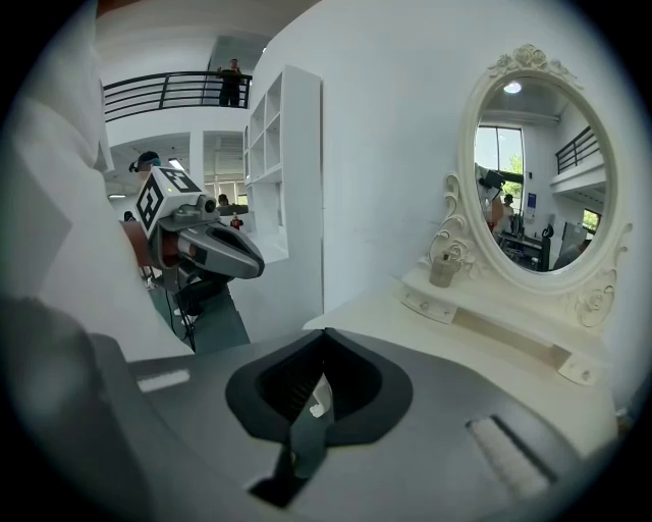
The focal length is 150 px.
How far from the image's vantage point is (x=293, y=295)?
1.171m

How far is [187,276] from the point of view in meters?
0.164

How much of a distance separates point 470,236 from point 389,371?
1.579 ft

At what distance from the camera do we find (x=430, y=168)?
0.412 metres

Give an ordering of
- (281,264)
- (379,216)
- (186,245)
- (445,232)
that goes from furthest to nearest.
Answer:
(281,264) > (379,216) > (445,232) > (186,245)

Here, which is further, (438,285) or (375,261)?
(375,261)

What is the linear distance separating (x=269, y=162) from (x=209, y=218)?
87.2 cm

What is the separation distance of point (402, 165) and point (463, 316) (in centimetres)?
53.8

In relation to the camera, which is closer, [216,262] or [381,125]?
[216,262]

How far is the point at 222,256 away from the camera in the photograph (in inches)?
5.89

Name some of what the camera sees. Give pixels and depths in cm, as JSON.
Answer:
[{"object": "bottle", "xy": [444, 268], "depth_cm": 35.7}]

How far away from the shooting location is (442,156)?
365 mm

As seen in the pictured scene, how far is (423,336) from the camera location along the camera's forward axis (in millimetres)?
309

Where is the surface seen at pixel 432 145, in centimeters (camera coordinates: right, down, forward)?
(34.8, -37.6, 37.9)

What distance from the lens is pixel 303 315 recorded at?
1274 millimetres

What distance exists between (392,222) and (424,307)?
1.155ft

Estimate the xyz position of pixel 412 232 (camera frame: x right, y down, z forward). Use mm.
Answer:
(318, -98, 528)

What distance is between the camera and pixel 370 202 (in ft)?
2.172
